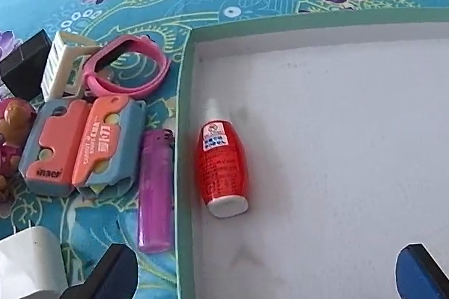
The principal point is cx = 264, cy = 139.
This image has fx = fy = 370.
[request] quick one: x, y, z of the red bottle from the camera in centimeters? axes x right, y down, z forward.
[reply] (-2.3, 0.4, 19.4)
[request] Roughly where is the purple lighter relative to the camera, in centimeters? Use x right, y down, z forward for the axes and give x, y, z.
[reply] (-5.8, 4.6, 18.5)
